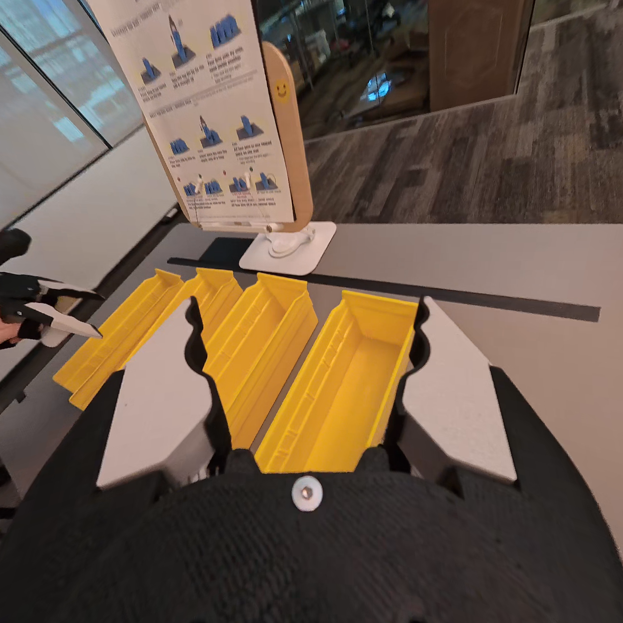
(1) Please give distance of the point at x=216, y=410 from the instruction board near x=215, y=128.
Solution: My estimate is 47.6 cm.
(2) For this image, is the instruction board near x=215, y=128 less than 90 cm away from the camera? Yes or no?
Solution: yes
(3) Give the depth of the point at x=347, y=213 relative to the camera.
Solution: Looks like 185.2 cm.
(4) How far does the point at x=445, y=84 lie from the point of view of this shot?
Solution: Maybe 202.0 cm.
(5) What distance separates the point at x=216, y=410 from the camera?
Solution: 7.1 cm or so.
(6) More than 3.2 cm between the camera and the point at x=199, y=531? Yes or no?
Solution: yes
